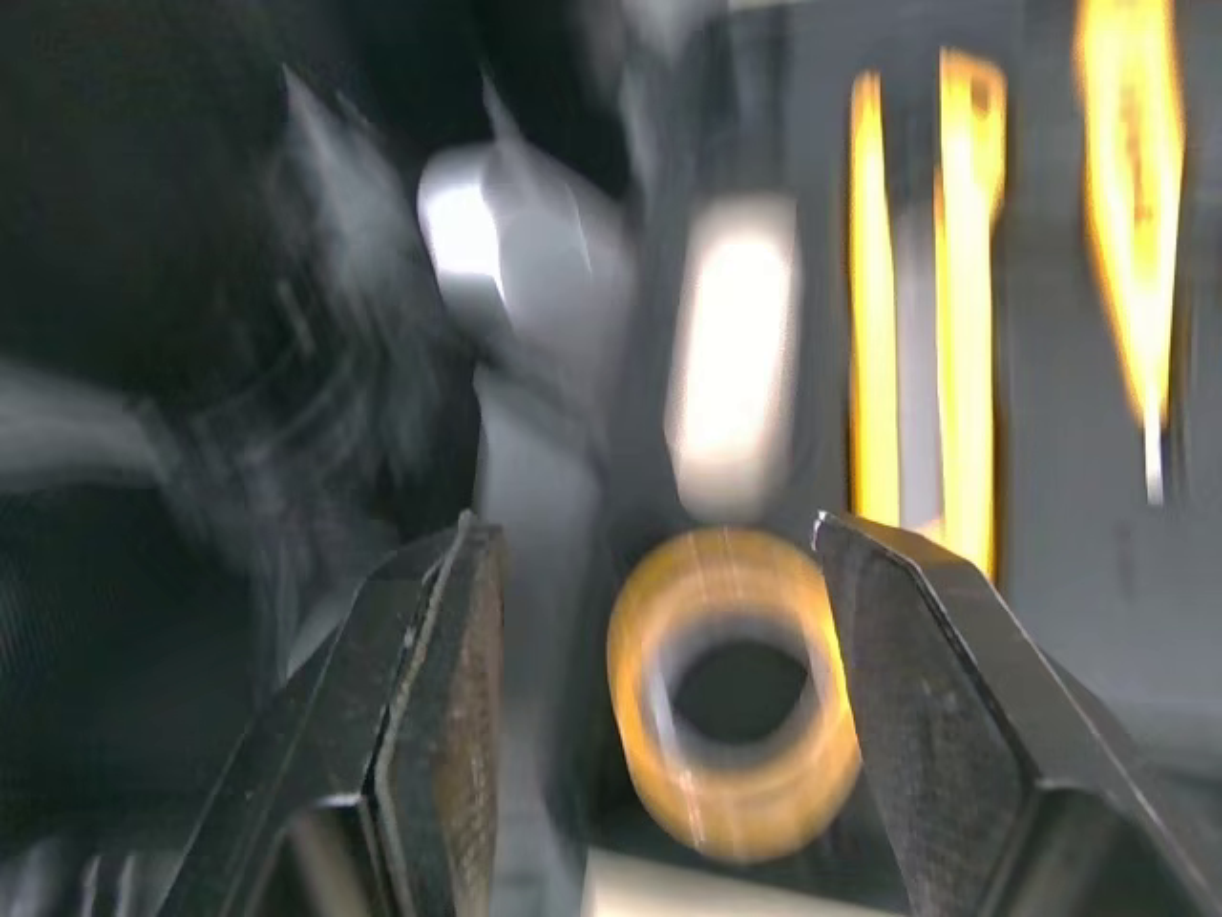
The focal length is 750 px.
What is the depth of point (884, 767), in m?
0.082
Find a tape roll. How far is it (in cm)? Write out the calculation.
Pixel: (715, 587)
Edges: (696, 531), (762, 858)
Size in the image = sqrt((762 - 696)^2 + (858 - 531)^2) = 334 px
Real size: about 6.5 cm
Distance from the camera = focal length * real size / size in the image = 750 * 6.5 / 334 = 14.6 cm
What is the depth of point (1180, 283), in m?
0.154
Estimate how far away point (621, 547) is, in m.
0.166
